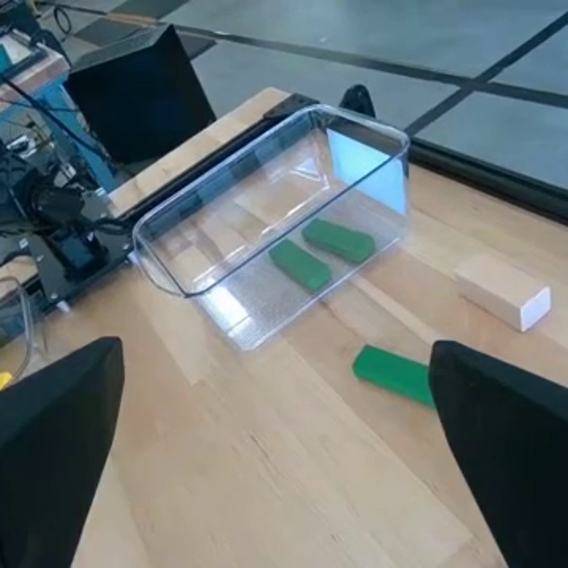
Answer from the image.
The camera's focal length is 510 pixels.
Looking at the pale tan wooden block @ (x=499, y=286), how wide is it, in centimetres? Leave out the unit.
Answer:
3.8
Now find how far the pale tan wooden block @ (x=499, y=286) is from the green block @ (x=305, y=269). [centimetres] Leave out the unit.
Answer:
15.3
